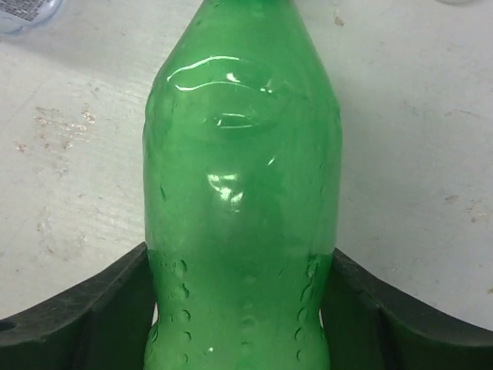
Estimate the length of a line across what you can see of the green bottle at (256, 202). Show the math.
Real span ≈ 5.5 cm
Endpoints: (145, 202), (337, 202)
Apparent span = 337 - 145 = 192 px
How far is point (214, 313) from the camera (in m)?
0.111
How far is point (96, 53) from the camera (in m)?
0.167
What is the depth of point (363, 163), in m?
0.169
